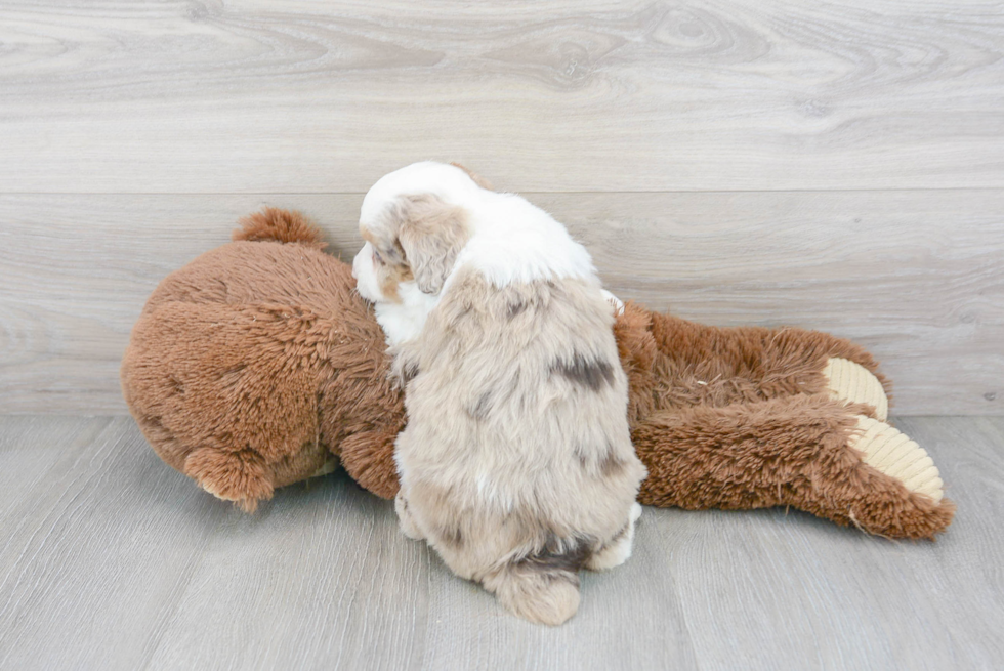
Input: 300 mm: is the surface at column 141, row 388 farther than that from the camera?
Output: Yep.
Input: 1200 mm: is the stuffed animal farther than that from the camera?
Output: Nope.
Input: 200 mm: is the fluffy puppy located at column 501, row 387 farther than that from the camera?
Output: Yep.
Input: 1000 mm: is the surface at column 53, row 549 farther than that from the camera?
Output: Nope.
